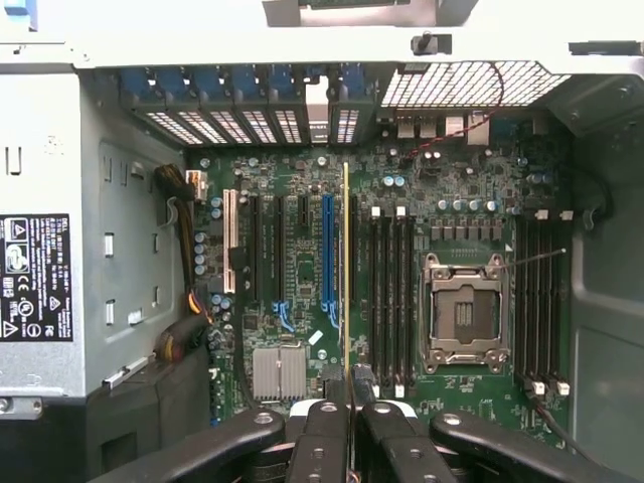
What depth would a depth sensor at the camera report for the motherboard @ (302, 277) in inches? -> 13.4
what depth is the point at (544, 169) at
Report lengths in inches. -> 13.2
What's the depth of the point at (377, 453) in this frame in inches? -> 3.6
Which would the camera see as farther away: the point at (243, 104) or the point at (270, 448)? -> point at (243, 104)
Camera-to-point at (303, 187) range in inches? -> 13.4
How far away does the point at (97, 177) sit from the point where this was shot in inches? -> 8.3
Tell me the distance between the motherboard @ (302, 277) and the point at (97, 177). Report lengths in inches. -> 7.0
